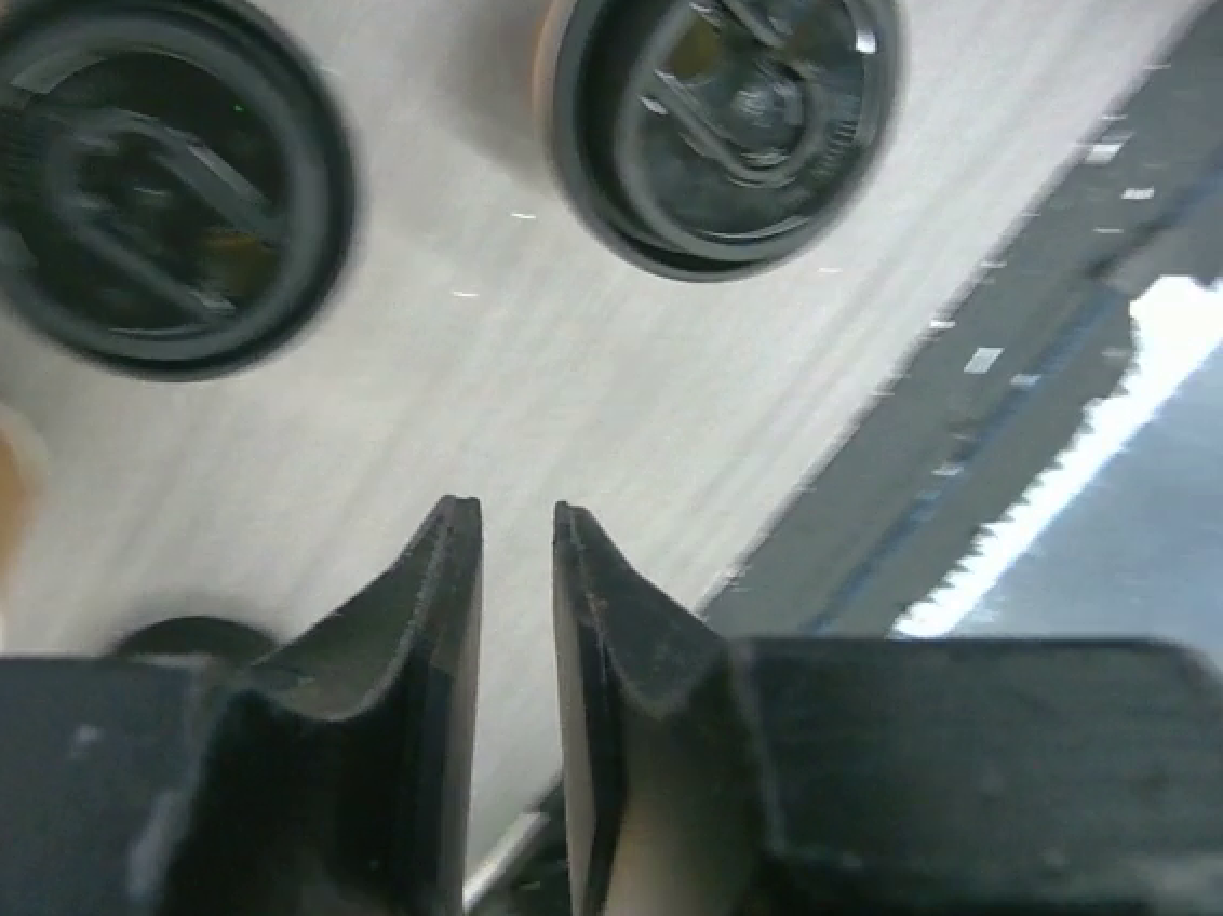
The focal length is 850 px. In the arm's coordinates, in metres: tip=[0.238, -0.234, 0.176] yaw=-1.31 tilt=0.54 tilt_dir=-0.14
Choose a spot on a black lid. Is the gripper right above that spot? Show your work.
Black lid: at (154, 167)
Going straight down, the gripper lands at: (412, 287)
Offset right in the picture: about -0.061 m
Offset up in the picture: about 0.055 m
Picture right, in the arm's axes = (cos(yaw), sin(yaw)) = (cos(-1.31), sin(-1.31)) = (0.258, -0.966)
Picture up, in the arm's axes = (-sin(yaw), cos(yaw)) = (0.966, 0.258)
Move = offset right * picture right + offset up * picture up = -0.061 * (0.258, -0.966) + 0.055 * (0.966, 0.258) = (0.037, 0.073) m
Goal = tip + move = (0.238, -0.234) + (0.037, 0.073) = (0.275, -0.161) m
Distance to move = sqrt(0.037^2 + 0.073^2) = 0.082 m
Lined up (within 0.02 m)? 0.082 >= 0.02, so no
